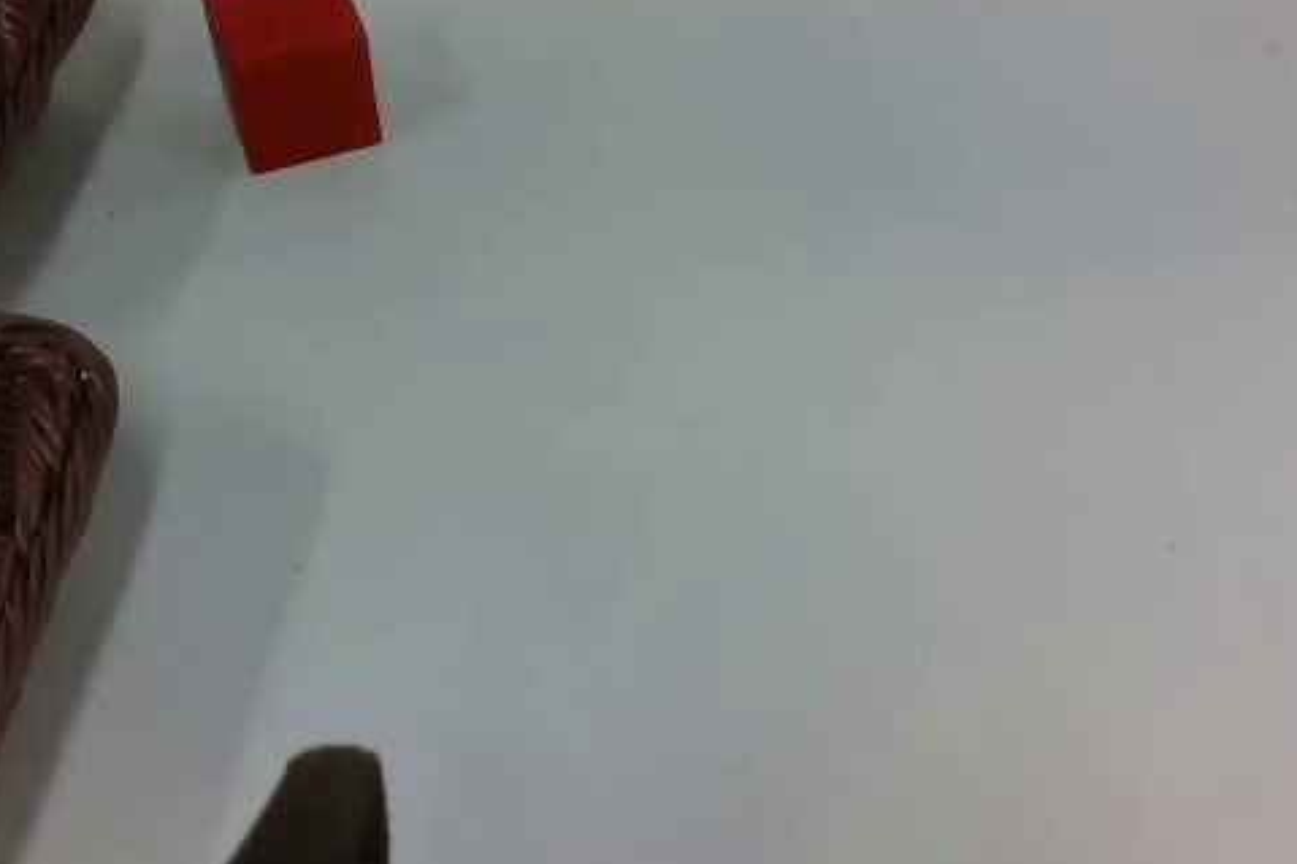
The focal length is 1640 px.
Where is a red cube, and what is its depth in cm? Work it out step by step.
Location: (291, 63)
Endpoints: (224, 80), (368, 44)
Apparent size = √((368 − 224)² + (80 − 44)²) = 148 px
Actual size ≈ 5.0 cm
Distance = focal length × actual size / apparent size = 1640 × 5.0 / 148 = 55.4 cm
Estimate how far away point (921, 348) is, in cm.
50.6
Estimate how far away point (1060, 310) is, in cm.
51.2
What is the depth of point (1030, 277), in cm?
52.1
